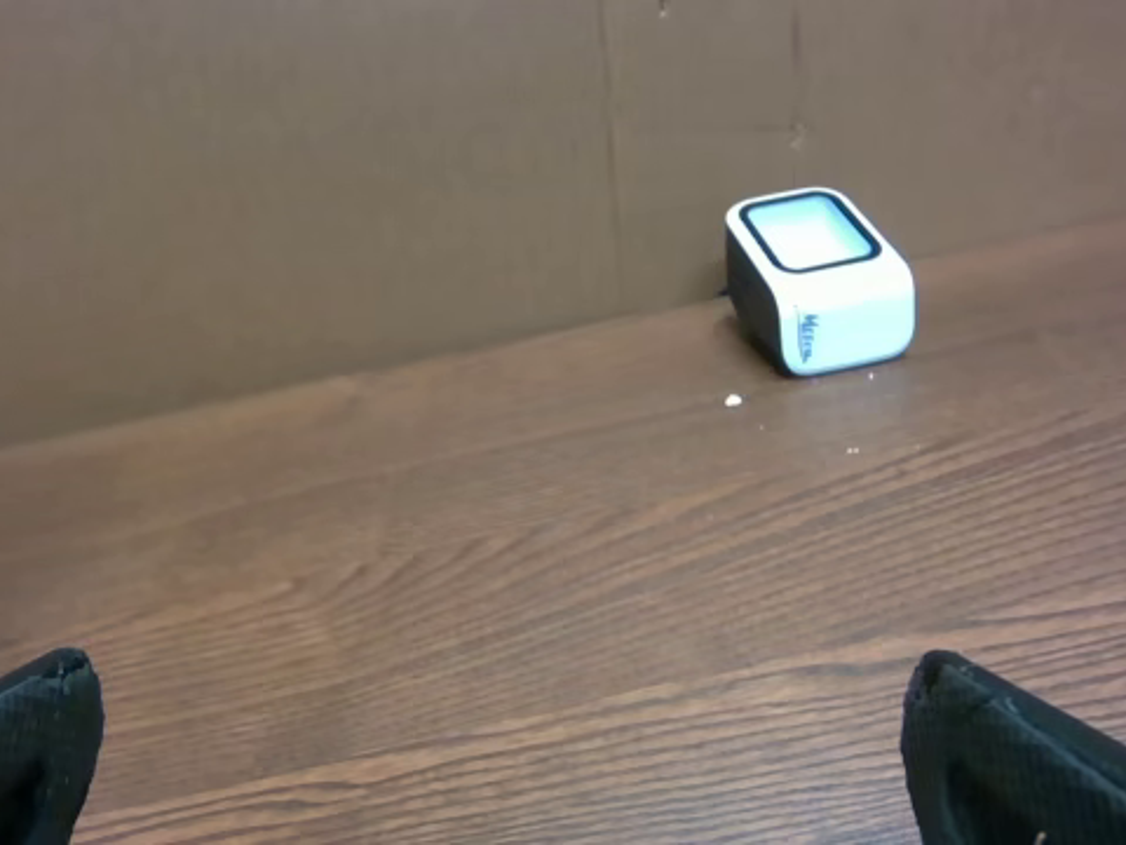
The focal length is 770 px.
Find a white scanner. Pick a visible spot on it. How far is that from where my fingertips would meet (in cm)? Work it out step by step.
Where the fingertips would meet: at (483, 695), depth ~ 9.5 cm
White scanner: at (817, 280), depth ~ 47.9 cm
Forward = object depth - fingertip depth = 47.9 - 9.5 = 38.4 cm
Right of the fingertips ~ 20.7 cm
Down from the fingertips ~ -12.5 cm
Total distance = sqrt(forward**2 + right**2 + down**2) = sqrt(38.4**2 + 20.7**2 + (-12.5)**2) = 45.4 cm
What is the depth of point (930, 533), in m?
0.35
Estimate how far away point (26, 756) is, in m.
0.07
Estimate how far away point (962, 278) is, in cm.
59.2
